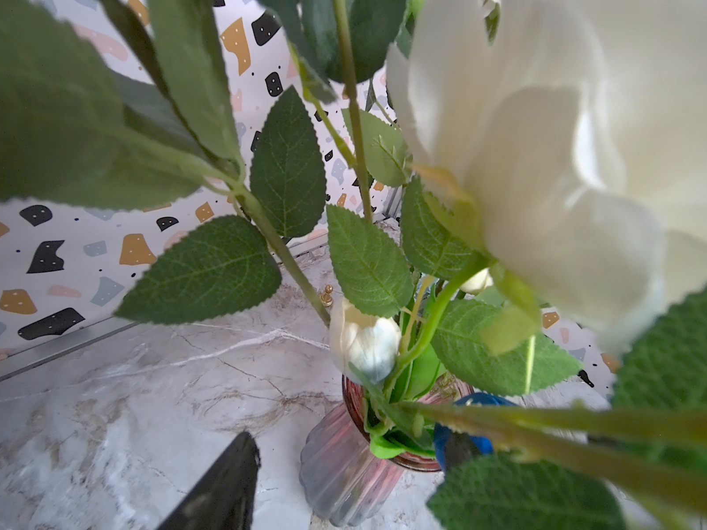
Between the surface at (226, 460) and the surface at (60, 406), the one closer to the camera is the surface at (226, 460).
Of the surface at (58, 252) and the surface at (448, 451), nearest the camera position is the surface at (448, 451).
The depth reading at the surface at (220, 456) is 8.0cm.
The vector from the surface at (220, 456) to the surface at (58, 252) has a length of 37.3cm.
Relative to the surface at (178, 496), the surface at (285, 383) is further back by 10.6cm.
